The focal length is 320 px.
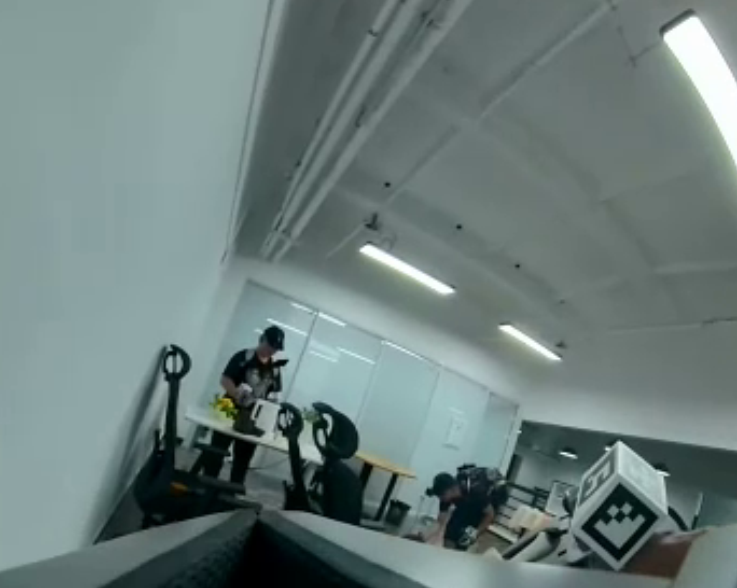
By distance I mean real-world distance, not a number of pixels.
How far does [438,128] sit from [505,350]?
3.916m

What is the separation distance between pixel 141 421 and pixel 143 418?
68mm

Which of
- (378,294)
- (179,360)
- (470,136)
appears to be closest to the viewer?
(179,360)

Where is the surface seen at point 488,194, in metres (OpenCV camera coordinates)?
(1.261, -1.030, 3.567)

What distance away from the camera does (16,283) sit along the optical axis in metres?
0.227

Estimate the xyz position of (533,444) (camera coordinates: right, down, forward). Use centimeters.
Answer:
(303.7, 246.5, 549.2)

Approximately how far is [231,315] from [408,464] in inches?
130.48

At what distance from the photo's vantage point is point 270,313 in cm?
401.5

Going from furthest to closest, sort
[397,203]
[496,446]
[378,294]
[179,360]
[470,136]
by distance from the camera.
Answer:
1. [496,446]
2. [378,294]
3. [397,203]
4. [470,136]
5. [179,360]

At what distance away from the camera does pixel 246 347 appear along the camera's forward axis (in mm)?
3797

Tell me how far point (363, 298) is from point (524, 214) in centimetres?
220.6

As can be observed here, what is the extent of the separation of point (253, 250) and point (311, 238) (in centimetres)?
79.2

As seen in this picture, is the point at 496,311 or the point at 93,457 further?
the point at 496,311

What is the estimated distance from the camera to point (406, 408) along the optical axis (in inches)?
184.14

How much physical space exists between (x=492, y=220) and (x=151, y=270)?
3.814 m

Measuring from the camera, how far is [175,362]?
1.374 meters

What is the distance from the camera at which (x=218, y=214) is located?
1594mm

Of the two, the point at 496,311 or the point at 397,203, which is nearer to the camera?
the point at 397,203

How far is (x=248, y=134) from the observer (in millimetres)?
1440

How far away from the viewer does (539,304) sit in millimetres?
4882

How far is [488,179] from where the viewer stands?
336.8 cm

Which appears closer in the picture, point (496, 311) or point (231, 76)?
point (231, 76)

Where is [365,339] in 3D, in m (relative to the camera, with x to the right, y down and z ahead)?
(-0.032, 0.613, 4.554)
